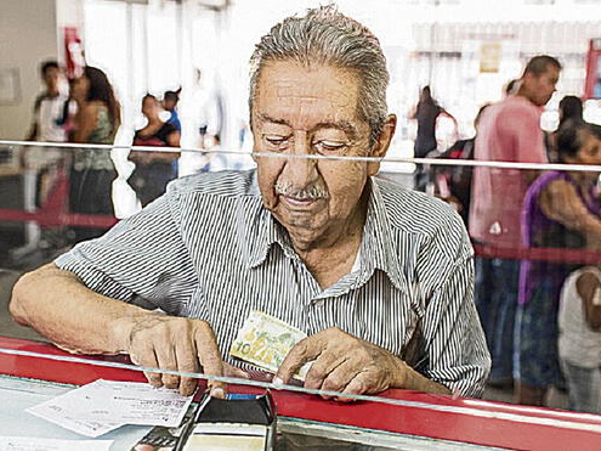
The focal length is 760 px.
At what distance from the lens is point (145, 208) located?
144 cm

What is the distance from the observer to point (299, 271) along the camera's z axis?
132 cm

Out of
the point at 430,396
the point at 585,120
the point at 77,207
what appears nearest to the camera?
the point at 430,396

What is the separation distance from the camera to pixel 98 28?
6634 mm

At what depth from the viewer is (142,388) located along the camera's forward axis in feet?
3.40

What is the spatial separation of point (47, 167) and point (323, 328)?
0.95 meters

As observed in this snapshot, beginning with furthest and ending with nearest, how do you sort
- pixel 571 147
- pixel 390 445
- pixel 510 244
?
pixel 571 147 → pixel 510 244 → pixel 390 445

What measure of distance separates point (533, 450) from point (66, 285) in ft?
2.67

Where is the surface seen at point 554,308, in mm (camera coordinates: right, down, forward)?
(831, 271, 2488)

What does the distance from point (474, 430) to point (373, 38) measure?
681mm

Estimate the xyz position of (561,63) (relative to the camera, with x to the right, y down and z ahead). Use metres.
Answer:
(1.85, -1.15, 5.39)

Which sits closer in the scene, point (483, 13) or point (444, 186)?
point (444, 186)

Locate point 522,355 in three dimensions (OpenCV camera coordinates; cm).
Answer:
(70, 41, 241)

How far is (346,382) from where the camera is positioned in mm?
1025

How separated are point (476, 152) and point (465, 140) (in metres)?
1.02

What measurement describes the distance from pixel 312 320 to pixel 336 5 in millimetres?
572

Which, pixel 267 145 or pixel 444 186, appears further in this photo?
pixel 444 186

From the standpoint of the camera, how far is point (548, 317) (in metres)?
2.44

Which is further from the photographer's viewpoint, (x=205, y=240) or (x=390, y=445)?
(x=205, y=240)

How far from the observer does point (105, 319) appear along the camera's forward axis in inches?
47.0

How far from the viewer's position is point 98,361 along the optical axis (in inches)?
43.9

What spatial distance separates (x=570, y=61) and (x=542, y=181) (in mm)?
3559

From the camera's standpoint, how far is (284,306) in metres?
1.30
